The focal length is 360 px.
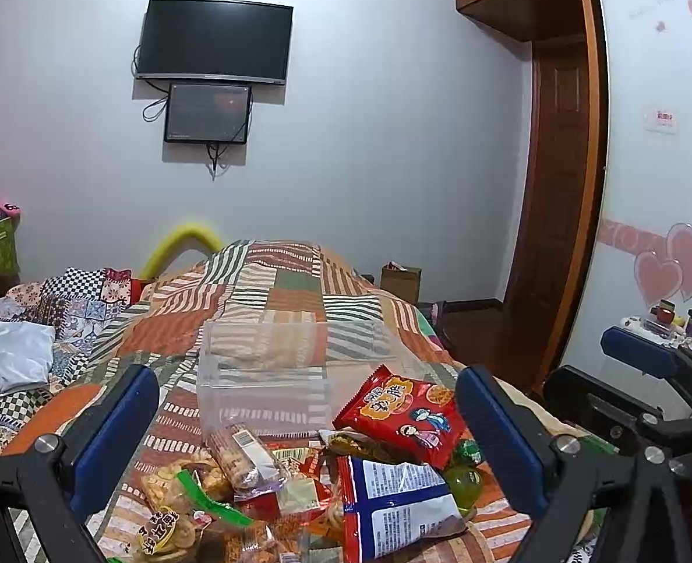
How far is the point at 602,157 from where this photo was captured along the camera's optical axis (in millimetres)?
1119

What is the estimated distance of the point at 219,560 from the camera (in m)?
0.188

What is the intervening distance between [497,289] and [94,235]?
267.0 cm

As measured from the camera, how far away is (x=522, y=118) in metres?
2.170

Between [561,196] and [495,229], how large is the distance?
0.559 metres

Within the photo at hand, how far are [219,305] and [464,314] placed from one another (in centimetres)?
208.1

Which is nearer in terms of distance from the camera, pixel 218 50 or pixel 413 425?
pixel 413 425

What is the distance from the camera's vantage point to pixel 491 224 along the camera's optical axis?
2.344 meters

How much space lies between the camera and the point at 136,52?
4.053 feet

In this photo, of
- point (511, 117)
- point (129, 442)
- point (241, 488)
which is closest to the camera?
point (129, 442)

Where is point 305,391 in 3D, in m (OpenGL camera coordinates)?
(-0.050, -0.142, -0.442)

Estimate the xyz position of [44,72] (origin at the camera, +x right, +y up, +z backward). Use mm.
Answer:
(-1459, 1030, -1056)

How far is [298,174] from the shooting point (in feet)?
5.761

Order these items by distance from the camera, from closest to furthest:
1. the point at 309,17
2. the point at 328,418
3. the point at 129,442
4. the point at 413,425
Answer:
the point at 129,442 < the point at 413,425 < the point at 328,418 < the point at 309,17

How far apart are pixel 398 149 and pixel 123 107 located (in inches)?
58.07

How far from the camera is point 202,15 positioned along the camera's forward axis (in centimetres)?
123.8

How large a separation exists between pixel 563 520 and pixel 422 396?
290mm

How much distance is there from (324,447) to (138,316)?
587 mm

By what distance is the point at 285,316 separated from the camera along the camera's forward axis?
653 millimetres

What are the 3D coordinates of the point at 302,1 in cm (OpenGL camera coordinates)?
(-18.8, 145.0, -143.5)

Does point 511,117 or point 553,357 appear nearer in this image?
point 553,357

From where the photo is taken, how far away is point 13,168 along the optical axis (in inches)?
45.01

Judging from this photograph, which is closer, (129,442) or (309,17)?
(129,442)
